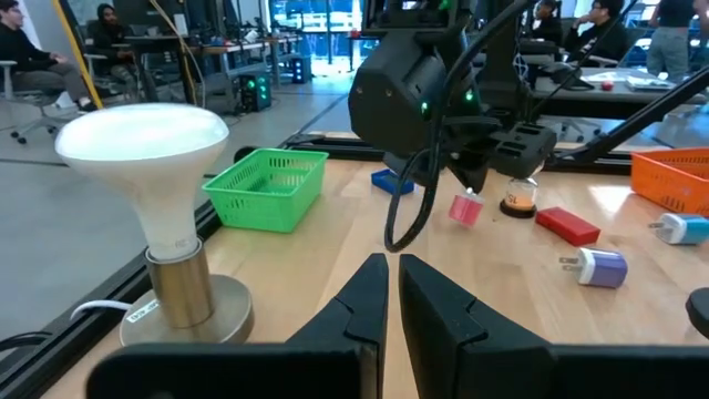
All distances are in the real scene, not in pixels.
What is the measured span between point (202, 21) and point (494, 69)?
3970mm

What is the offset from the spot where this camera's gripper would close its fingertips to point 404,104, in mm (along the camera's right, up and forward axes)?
(22, 87, 135)

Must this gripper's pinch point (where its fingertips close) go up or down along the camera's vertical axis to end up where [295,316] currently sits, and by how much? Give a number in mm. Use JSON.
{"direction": "down", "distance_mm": 78}

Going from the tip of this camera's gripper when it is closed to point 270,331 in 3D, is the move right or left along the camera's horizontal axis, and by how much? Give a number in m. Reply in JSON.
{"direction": "left", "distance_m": 0.081}

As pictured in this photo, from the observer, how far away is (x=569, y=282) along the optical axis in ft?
1.121

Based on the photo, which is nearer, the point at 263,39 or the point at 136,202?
the point at 136,202

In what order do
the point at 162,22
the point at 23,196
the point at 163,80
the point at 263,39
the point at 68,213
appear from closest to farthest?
the point at 68,213, the point at 23,196, the point at 162,22, the point at 163,80, the point at 263,39

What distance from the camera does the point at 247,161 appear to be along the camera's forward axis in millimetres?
502

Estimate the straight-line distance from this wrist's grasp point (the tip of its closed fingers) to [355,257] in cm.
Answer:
27.8

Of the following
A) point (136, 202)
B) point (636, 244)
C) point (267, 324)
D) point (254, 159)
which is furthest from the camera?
point (254, 159)

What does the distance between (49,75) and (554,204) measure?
4303mm

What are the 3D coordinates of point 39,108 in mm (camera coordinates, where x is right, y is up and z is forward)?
(-3137, 943, 3504)

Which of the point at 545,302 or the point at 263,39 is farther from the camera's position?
the point at 263,39

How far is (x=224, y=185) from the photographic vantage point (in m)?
0.446

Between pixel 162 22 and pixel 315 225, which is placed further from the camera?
pixel 162 22

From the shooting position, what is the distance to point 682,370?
3.6 cm

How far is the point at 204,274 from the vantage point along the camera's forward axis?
0.878ft

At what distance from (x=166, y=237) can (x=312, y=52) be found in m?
4.799

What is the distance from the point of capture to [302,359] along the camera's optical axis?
35mm

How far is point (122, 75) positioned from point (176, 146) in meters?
4.279

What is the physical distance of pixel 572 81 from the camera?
0.925 metres

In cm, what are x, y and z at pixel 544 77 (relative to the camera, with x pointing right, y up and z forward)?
(53.6, 36.3, 102.1)

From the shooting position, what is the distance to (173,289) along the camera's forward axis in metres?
0.256

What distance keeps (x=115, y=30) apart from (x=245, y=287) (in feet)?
14.103

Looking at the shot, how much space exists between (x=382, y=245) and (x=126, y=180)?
0.266m

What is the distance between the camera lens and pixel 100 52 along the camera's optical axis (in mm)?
3488

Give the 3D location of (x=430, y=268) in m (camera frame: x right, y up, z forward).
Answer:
(0.019, -0.017, 0.094)
